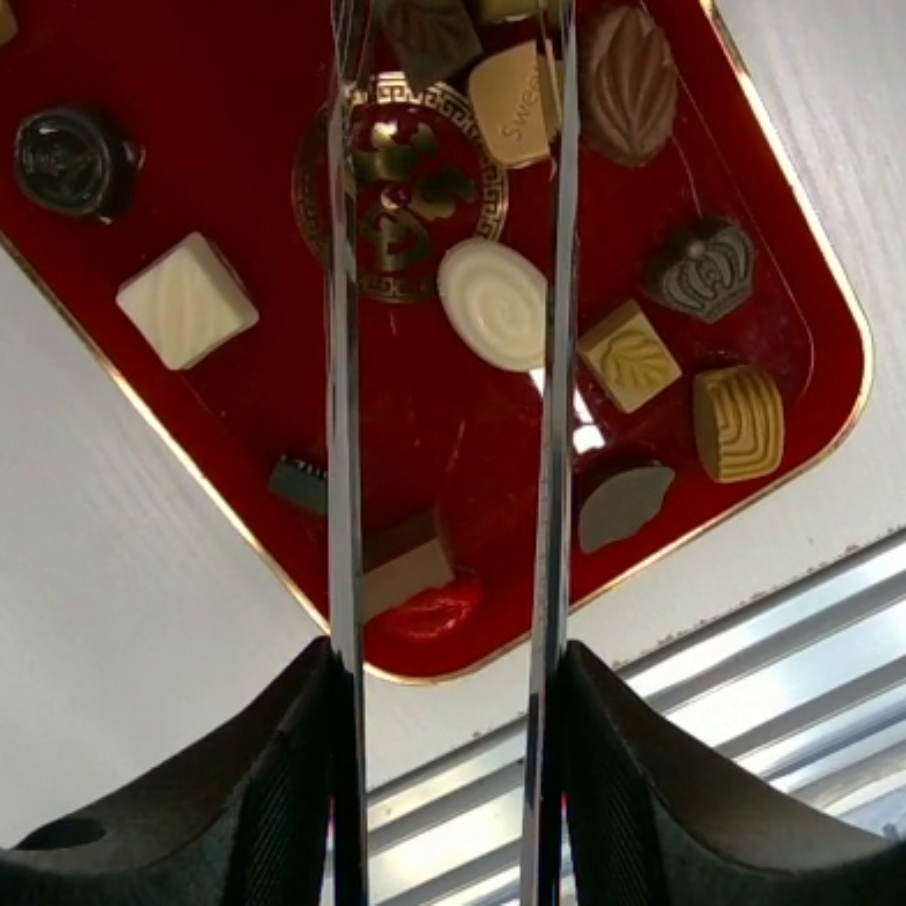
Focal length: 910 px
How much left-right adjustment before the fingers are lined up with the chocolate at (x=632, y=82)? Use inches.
1.7 in to the right
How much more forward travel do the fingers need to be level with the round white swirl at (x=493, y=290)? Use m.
0.119 m
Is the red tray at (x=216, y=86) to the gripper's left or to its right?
left
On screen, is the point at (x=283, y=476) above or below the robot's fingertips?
above
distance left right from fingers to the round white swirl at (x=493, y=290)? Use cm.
1.1 cm to the right
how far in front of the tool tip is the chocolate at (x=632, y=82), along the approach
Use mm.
139 mm
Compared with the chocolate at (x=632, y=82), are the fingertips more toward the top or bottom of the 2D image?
bottom
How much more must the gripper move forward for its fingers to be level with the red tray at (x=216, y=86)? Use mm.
148 mm
